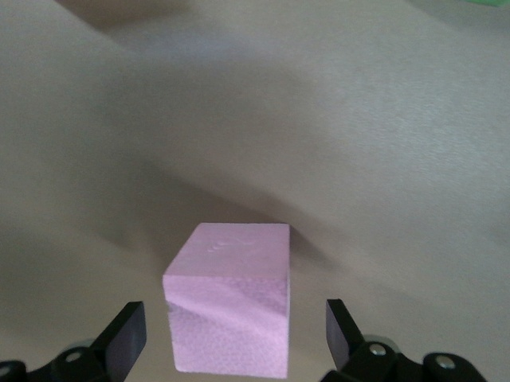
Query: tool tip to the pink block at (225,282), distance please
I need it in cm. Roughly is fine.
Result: Distance is 3 cm.
